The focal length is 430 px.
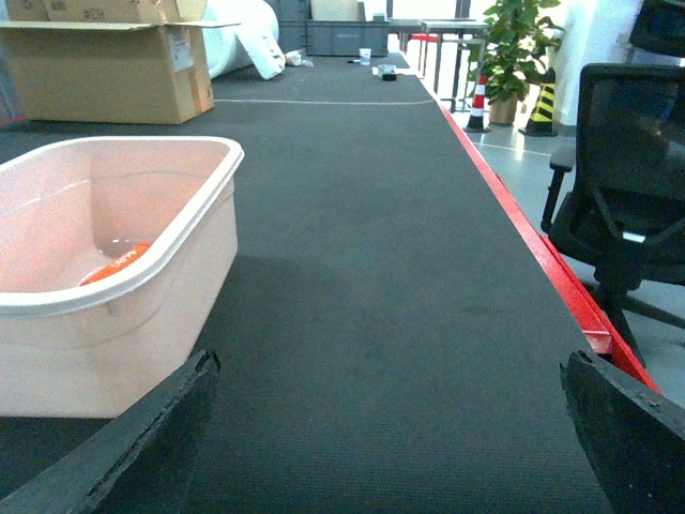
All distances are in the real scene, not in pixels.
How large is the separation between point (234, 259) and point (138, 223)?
0.13 meters

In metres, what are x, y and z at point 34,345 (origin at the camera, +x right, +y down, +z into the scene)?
(-0.199, 0.049, 0.270)

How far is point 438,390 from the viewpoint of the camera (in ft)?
1.23

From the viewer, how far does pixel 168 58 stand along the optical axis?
1.12 metres

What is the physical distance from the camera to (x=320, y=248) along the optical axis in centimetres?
59.5

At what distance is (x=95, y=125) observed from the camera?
3.915 ft

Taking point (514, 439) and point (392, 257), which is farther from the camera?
point (392, 257)

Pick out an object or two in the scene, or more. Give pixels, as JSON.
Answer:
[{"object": "black office chair", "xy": [632, 182]}, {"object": "capacitor", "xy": [116, 265]}]

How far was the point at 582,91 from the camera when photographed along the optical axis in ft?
3.92

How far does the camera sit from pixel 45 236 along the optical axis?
0.47m

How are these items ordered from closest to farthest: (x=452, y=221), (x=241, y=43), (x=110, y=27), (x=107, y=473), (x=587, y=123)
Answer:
(x=107, y=473) → (x=452, y=221) → (x=110, y=27) → (x=587, y=123) → (x=241, y=43)

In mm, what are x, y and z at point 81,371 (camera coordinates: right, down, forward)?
(-181, 70, 289)

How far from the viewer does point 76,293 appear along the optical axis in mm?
240

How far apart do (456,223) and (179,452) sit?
2.081 feet

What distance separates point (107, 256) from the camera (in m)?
0.55

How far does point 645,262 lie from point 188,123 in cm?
143.1

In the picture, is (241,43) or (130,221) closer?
(130,221)

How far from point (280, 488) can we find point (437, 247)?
0.39m
